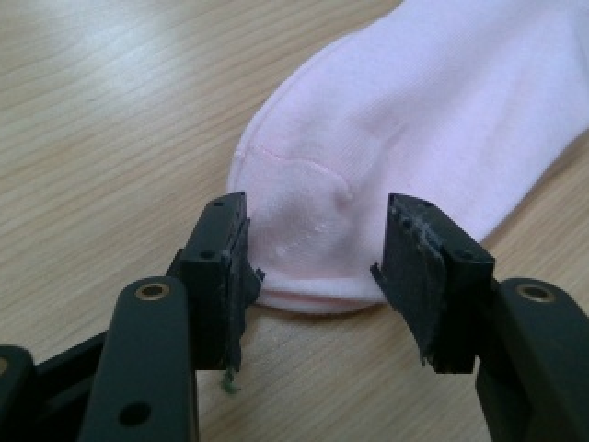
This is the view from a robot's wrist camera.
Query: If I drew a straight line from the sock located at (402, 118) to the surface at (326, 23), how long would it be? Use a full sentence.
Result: The distance of the sock located at (402, 118) from the surface at (326, 23) is about 7.9 cm.
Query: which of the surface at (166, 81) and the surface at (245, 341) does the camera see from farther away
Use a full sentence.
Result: Of the surface at (166, 81) and the surface at (245, 341), the one sitting further away is the surface at (166, 81).
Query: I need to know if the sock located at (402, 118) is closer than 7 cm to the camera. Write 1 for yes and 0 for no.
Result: 0
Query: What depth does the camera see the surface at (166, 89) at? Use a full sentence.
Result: The surface at (166, 89) appears at a camera distance of 14.5 cm.
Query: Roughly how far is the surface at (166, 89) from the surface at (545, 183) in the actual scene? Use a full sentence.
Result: The estimated distance from the surface at (545, 183) to the surface at (166, 89) is 13.4 cm.
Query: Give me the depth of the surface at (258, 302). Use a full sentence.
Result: The camera sees the surface at (258, 302) at a depth of 10.1 cm.
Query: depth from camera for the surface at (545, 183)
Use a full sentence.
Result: By my estimate, the surface at (545, 183) is 13.3 cm from the camera.
